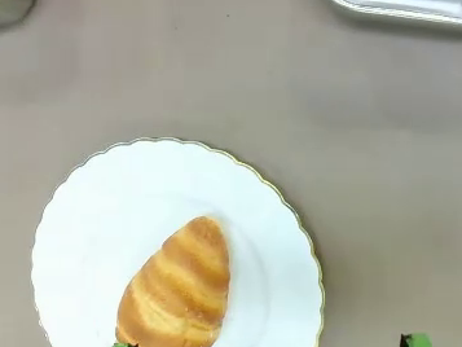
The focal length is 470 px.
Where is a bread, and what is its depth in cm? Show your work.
Location: (172, 304)
Opposite edges: (143, 264), (217, 337)
Span in the image = sqrt((217 - 143)**2 + (337 - 264)**2) = 104 px
Real span ~ 6.9 cm
Depth = focal length * real span / span in the image = 470 * 6.9 / 104 = 31.2 cm
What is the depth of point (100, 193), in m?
0.320
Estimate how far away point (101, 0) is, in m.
0.306
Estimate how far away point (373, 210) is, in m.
0.299
